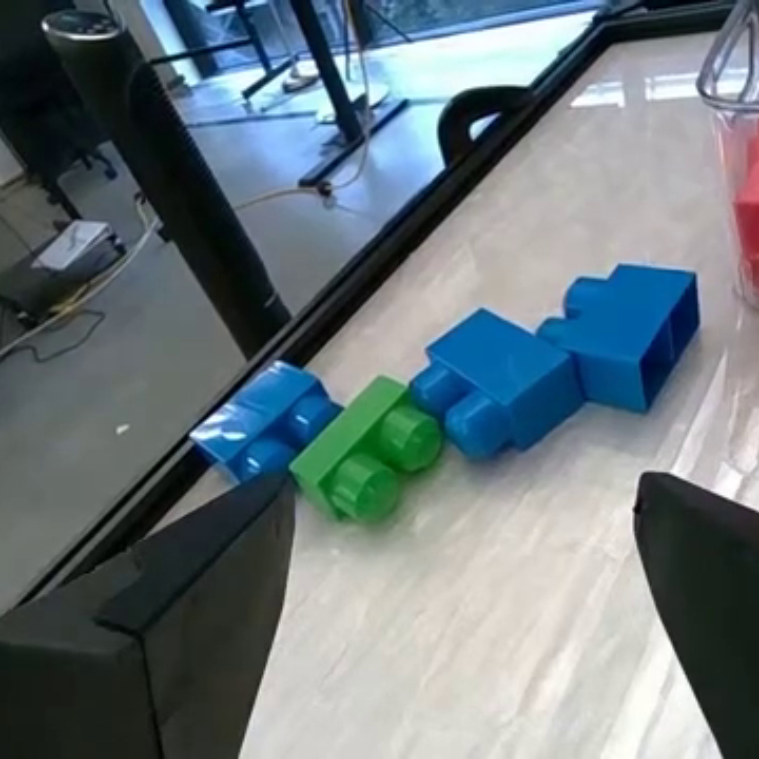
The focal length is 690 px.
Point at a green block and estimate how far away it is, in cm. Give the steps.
Location: (378, 441)
Endpoints: (322, 506), (418, 411)
Span in pixels = √((418 - 322)² + (506 - 411)²) = 135 px
Real span ≈ 6.1 cm
Depth = focal length × real span / span in pixels = 690 × 6.1 / 135 = 31.2 cm
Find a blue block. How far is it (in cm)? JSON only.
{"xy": [496, 386], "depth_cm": 30.1}
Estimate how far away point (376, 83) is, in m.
3.472
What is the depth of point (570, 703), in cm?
22.9
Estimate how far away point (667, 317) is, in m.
0.296
